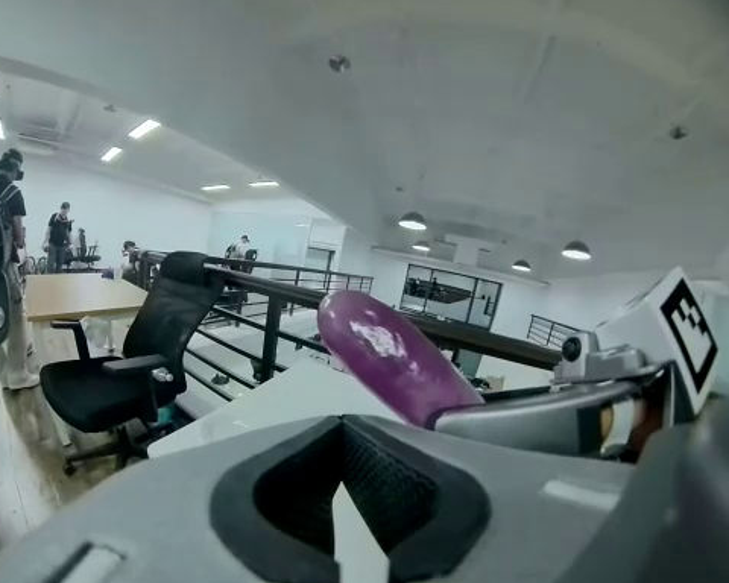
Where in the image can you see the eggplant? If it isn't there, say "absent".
(388, 356)
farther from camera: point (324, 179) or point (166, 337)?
point (324, 179)
